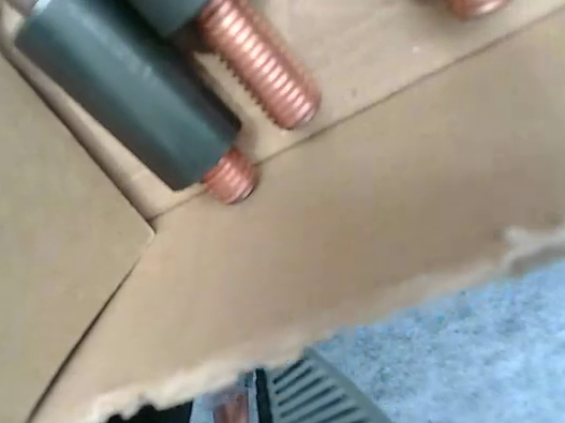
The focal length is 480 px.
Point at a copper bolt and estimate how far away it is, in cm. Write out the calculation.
Location: (229, 419)
Edge pixels: (214, 418), (249, 417)
Span in the image = √((249 − 214)² + (418 − 417)²) = 35 px
Physical span ≈ 1.1 cm
Depth = focal length × physical span ÷ span in the image = 480 × 1.1 ÷ 35 = 15.1 cm
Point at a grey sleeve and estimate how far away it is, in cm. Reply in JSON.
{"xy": [130, 92], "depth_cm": 8.3}
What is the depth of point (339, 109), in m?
0.10
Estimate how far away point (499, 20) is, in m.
0.09
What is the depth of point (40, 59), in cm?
8.2
